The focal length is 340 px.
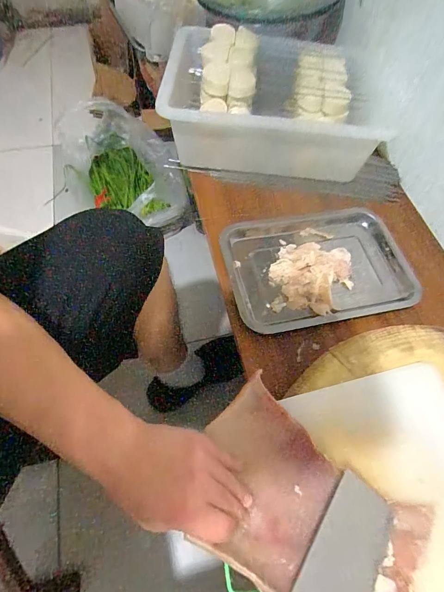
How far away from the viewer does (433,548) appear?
0.343 meters

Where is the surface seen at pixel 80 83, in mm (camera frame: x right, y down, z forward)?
(-345, -518, 836)

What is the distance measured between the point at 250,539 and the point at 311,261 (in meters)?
0.389

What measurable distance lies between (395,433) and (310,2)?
2.689 ft

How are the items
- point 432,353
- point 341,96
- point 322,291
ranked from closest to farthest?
point 432,353 < point 322,291 < point 341,96

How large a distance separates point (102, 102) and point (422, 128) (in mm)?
724

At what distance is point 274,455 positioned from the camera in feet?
1.194

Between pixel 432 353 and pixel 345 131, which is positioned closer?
pixel 432 353

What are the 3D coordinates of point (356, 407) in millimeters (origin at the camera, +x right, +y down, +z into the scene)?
(159, 131, 403)

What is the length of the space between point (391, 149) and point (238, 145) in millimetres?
272

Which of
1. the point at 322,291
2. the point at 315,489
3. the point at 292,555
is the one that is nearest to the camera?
the point at 292,555

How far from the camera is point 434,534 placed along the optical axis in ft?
1.146

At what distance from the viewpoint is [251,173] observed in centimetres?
66.9

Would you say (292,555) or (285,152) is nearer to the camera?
(292,555)

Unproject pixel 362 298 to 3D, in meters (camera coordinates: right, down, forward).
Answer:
(0.234, 0.004, 0.570)

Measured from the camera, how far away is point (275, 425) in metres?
0.373

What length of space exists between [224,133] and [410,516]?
1.932 ft

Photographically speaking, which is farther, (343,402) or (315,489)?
(343,402)

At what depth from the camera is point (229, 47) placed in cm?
61.2

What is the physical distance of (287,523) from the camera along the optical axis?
33.3 centimetres

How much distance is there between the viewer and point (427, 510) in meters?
0.347

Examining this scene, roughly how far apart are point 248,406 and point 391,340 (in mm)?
224

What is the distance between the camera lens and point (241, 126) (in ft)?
1.877
